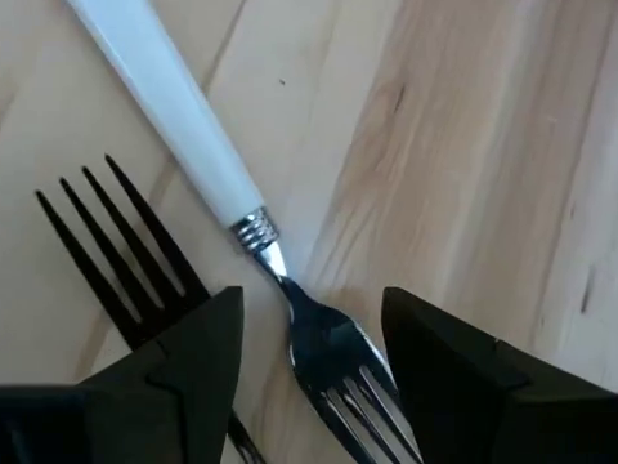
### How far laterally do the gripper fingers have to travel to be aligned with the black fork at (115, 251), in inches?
2 inches left

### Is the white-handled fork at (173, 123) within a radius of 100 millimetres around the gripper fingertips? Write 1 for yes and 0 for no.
1

